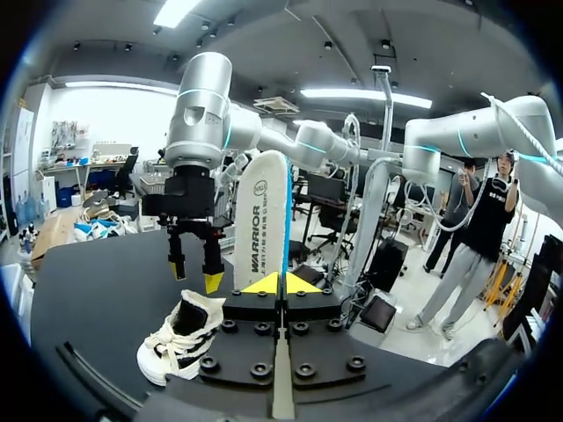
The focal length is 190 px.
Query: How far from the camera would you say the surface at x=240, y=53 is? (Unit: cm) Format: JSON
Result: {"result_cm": 297.5}
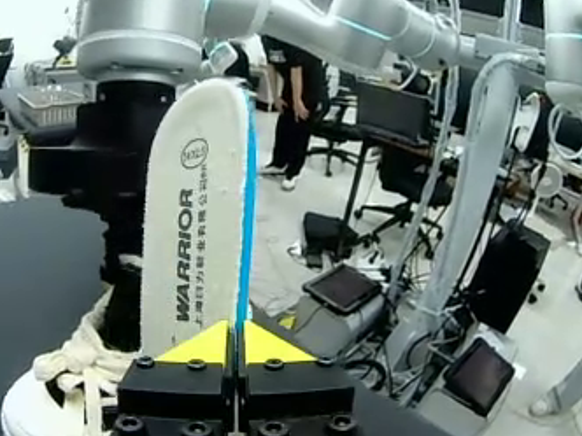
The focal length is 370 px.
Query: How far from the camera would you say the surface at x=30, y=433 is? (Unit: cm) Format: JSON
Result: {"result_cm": 17.3}
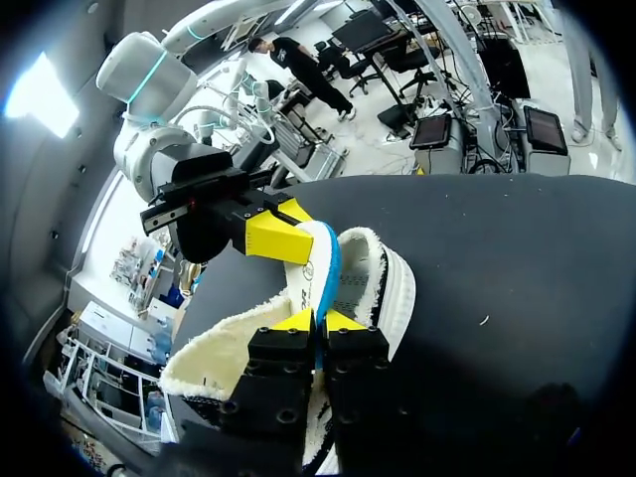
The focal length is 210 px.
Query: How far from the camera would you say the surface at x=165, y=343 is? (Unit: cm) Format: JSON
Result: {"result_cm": 240.1}
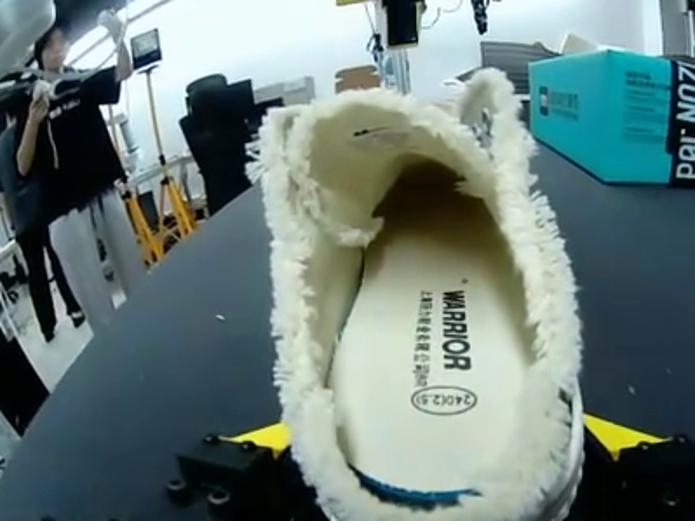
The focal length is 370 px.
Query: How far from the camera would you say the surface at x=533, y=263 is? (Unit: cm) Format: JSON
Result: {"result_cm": 7.7}
